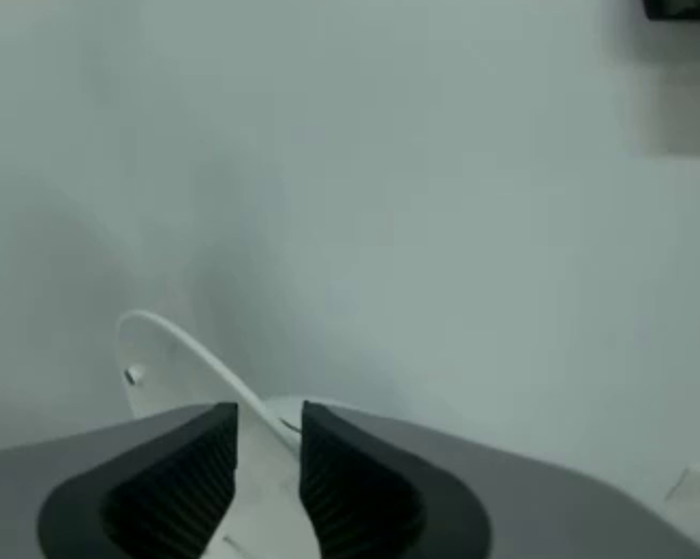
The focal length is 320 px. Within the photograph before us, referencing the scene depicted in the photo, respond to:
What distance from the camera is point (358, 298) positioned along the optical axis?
0.537 metres

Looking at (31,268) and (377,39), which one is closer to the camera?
(377,39)

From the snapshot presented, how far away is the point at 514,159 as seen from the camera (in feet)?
1.205

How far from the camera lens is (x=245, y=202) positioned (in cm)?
54.4

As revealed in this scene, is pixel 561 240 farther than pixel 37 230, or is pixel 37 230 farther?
pixel 37 230

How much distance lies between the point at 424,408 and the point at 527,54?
1.771ft

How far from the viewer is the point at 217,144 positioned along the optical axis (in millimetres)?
512

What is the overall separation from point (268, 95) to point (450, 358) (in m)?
0.494

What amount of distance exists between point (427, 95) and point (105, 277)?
80.5 centimetres

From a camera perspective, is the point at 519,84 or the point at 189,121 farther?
the point at 189,121

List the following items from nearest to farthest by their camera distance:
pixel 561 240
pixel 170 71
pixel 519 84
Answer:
pixel 519 84 → pixel 561 240 → pixel 170 71

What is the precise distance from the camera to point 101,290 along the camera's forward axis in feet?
2.165

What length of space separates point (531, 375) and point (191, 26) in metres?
0.790

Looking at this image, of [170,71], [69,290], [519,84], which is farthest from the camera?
[69,290]

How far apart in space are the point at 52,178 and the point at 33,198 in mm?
66

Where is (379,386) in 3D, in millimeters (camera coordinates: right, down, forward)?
(58, 193, 594)

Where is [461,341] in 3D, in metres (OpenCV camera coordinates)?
(0.167, 0.093, 0.495)

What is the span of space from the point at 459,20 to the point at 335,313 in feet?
1.521

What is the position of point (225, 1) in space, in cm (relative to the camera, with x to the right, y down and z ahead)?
(-17.3, -44.5, 38.2)

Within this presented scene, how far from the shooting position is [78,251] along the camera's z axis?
595mm

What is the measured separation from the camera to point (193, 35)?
0.427m

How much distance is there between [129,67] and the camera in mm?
501

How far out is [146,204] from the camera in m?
0.657
